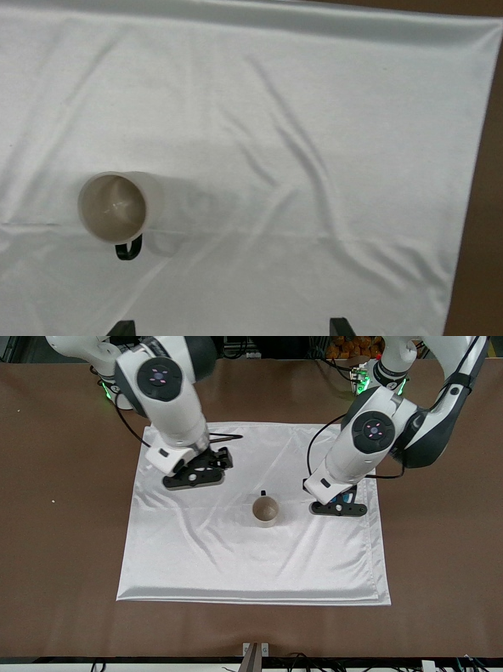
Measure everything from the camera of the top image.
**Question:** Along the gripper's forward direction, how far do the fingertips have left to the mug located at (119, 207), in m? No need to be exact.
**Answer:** 0.35 metres.

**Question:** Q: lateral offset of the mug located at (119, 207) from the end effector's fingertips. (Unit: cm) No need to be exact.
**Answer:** 20 centimetres left.

